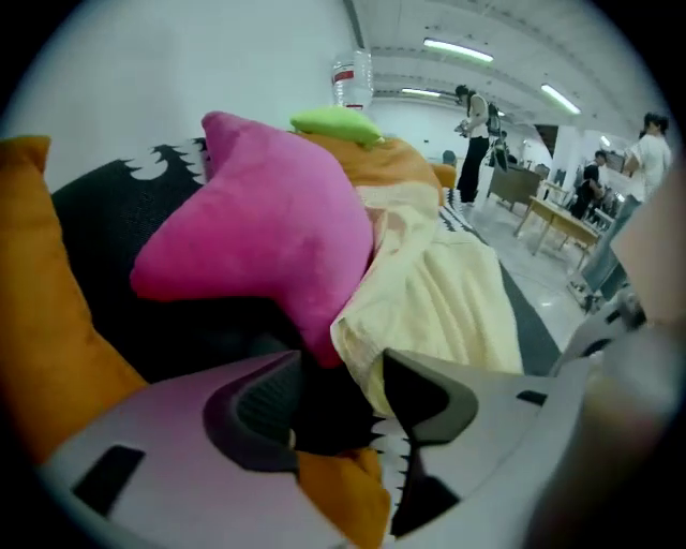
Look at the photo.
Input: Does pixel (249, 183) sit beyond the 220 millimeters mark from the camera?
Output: no
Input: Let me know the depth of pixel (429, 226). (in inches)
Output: 8.5 inches
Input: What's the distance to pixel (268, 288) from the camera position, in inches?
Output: 6.3 inches
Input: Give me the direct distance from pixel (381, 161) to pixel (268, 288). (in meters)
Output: 0.437 meters
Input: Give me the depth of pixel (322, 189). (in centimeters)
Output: 16.8 centimeters
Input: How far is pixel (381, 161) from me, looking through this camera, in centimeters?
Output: 38.9 centimeters
